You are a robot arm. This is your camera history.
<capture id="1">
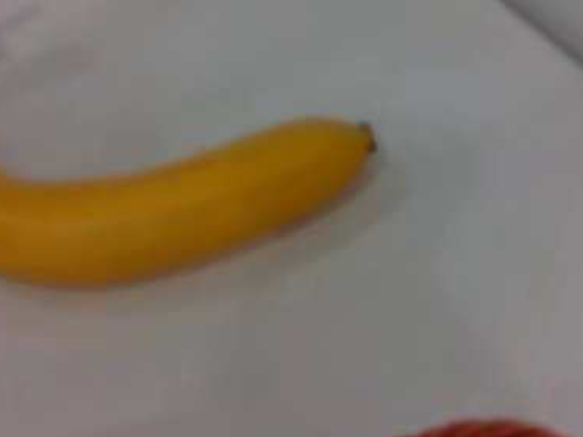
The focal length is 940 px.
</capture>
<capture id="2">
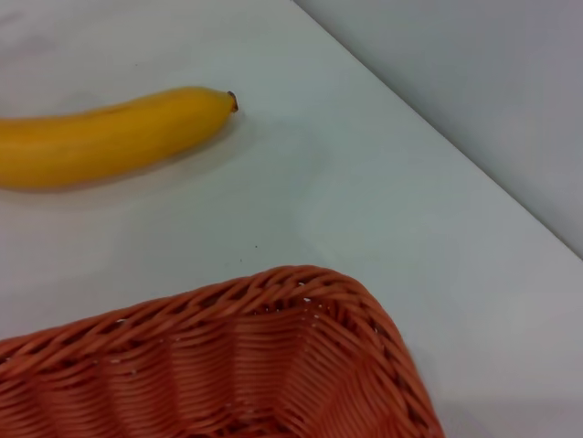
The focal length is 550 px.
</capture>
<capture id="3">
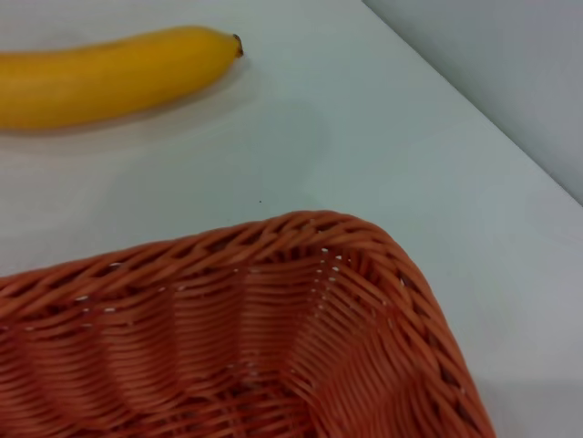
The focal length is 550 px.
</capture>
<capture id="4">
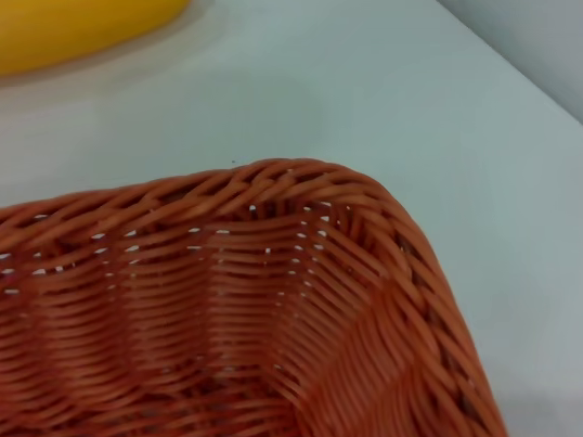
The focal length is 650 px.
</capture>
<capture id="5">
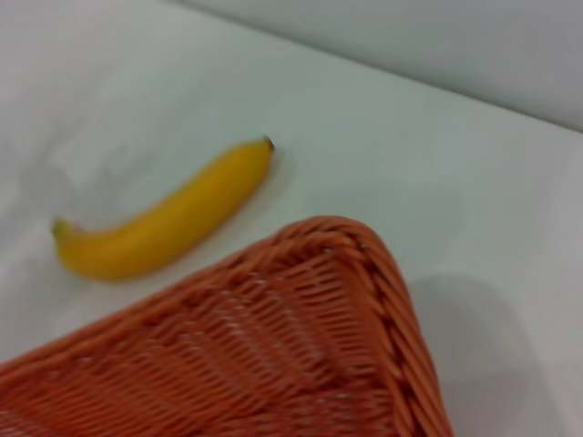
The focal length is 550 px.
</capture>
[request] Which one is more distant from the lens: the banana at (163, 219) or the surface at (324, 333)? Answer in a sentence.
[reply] The more distant is the banana at (163, 219).
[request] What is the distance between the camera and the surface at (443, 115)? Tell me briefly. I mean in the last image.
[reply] 40.5 cm or so.
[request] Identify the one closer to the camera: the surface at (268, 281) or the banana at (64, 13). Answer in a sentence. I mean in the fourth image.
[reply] The surface at (268, 281) is in front.
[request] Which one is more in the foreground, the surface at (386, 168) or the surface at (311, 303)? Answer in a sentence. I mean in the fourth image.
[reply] It's the surface at (311, 303).
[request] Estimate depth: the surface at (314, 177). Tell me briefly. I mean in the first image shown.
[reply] Somewhere near 37.1 cm.
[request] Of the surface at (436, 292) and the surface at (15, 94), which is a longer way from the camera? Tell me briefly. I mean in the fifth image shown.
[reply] Looks like the surface at (15, 94).
